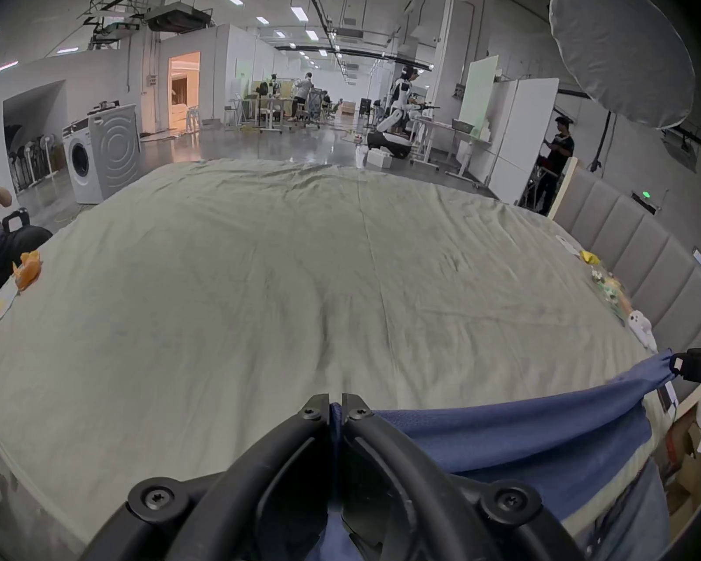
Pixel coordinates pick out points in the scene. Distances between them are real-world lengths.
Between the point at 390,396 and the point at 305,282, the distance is 8.1 inches.
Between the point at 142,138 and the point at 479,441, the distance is 290.6 inches.
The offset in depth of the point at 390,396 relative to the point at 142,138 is -147.5 inches.
